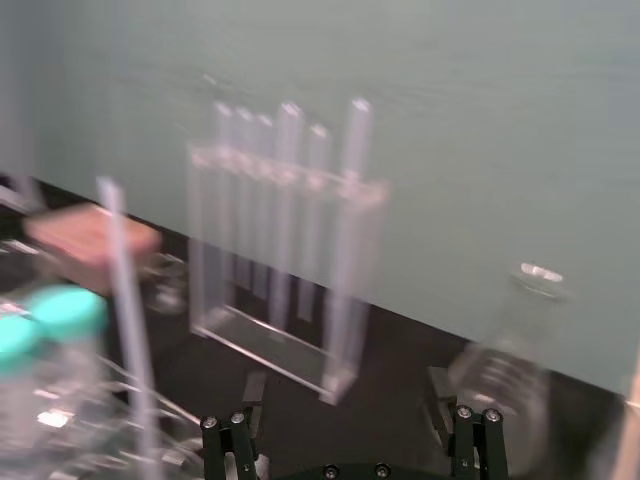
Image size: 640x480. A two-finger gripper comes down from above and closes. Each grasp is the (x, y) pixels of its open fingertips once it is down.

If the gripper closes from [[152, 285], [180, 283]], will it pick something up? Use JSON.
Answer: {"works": false, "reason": "too_narrow"}

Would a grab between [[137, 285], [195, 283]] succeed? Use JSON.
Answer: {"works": true}

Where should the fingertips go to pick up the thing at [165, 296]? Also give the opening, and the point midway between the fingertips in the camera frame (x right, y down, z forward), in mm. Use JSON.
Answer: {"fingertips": [[138, 292], [194, 284]], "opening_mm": 58, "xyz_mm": [-173, 47, 434]}

